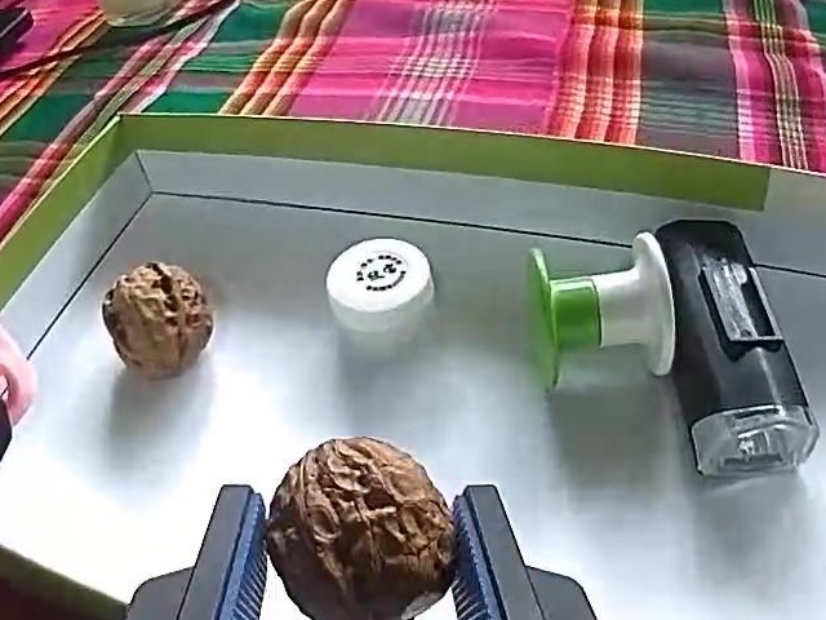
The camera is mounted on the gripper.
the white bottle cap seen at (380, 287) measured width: 2.6 cm
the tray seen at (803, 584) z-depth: 14.2 cm
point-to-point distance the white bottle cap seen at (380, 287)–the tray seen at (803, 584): 12.3 cm
